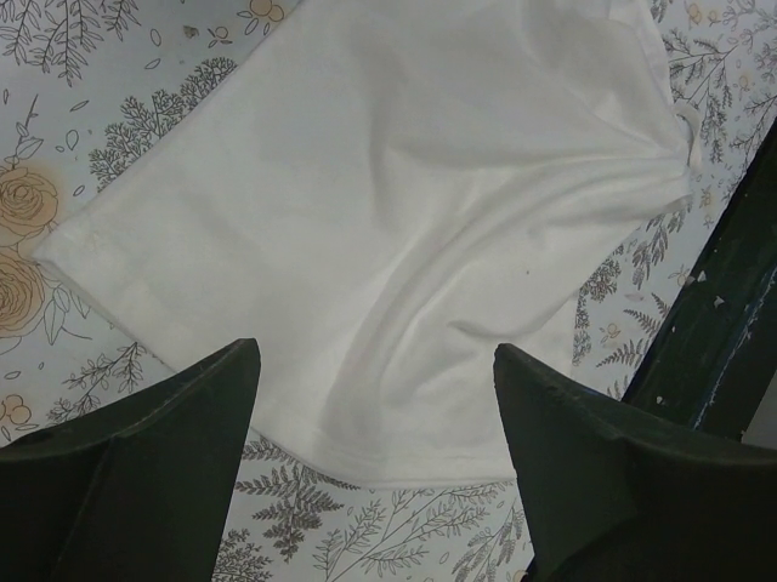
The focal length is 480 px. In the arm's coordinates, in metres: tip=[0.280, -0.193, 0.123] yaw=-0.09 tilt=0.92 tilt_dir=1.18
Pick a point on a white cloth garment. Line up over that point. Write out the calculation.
White cloth garment: at (386, 200)
Going straight down, the gripper lands at: (305, 327)
Gap right in the picture: about 0.043 m
Gap up in the picture: about 0.066 m
Picture right, in the arm's axes = (cos(yaw), sin(yaw)) = (cos(-0.09), sin(-0.09)) = (0.996, -0.090)
Picture up, in the arm's axes = (-sin(yaw), cos(yaw)) = (0.090, 0.996)
Move = gap right * picture right + gap up * picture up = 0.043 * (0.996, -0.090) + 0.066 * (0.090, 0.996) = (0.049, 0.062) m
Target = tip + move = (0.280, -0.193) + (0.049, 0.062) = (0.329, -0.131) m
Length of the move = sqrt(0.049^2 + 0.062^2) = 0.079 m
Lined up to begin with (within 0.02 m)? 0.079 >= 0.02, so no
